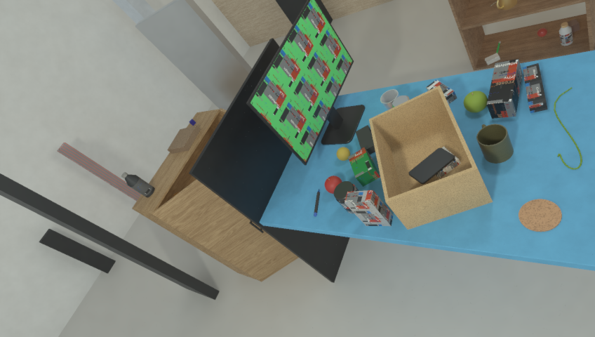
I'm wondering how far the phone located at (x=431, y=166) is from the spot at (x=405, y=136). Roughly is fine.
0.2 meters
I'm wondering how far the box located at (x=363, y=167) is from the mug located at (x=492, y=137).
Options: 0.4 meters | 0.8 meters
0.4 meters
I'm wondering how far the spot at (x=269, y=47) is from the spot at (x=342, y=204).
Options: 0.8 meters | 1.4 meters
0.8 meters
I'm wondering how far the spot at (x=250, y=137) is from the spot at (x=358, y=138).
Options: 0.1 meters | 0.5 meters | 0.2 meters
0.5 meters
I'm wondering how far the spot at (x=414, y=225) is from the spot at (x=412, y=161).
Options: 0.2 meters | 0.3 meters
0.3 meters
